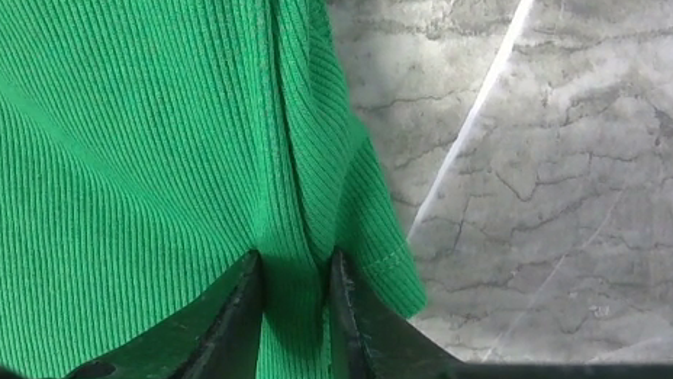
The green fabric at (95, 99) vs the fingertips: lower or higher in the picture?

higher

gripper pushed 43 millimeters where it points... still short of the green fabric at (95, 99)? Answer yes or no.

no

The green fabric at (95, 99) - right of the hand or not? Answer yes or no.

no

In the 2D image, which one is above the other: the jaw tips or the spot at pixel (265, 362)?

the jaw tips

